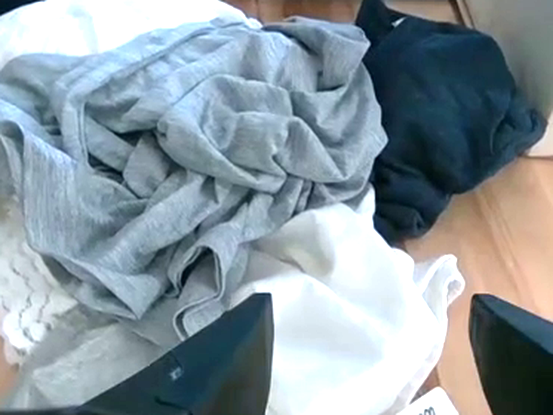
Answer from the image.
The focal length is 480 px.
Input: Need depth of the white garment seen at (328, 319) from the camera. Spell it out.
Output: two hundred forty-six millimetres
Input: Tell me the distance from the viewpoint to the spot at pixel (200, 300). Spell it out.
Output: two hundred fifty-five millimetres
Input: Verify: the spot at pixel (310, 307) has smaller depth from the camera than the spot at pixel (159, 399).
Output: no
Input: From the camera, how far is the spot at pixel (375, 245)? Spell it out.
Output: two hundred sixty-three millimetres
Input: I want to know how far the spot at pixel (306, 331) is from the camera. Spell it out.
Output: two hundred forty-seven millimetres
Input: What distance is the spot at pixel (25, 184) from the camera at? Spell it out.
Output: two hundred sixty-eight millimetres
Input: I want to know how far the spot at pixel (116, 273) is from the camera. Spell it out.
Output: two hundred fifty-five millimetres
